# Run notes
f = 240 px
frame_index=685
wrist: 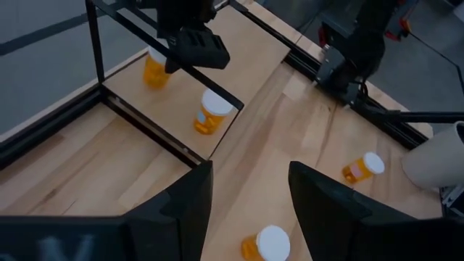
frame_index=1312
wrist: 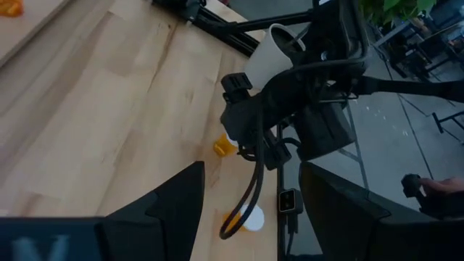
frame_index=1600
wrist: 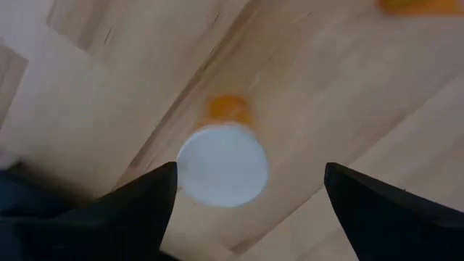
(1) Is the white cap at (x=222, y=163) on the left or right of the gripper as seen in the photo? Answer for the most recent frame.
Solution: Hmm, left.
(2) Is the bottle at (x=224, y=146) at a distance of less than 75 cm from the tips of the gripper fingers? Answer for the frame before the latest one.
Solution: Yes.
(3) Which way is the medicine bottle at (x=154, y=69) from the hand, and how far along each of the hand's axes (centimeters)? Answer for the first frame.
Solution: That's 13 cm left, 3 cm up and 26 cm forward.
